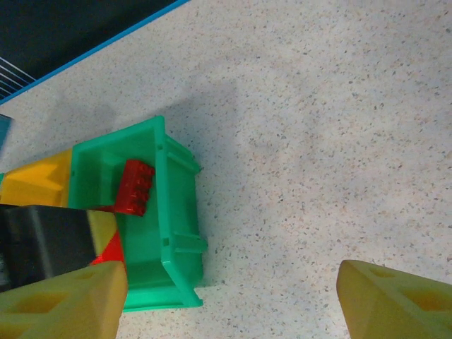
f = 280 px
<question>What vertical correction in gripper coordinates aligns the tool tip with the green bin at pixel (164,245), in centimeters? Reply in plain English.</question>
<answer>Move 8.5 cm down.</answer>
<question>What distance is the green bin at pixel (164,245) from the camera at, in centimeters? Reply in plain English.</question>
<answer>About 23.1 cm from the camera.</answer>
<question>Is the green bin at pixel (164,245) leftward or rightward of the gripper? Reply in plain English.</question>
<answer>Left, judging by the image.</answer>
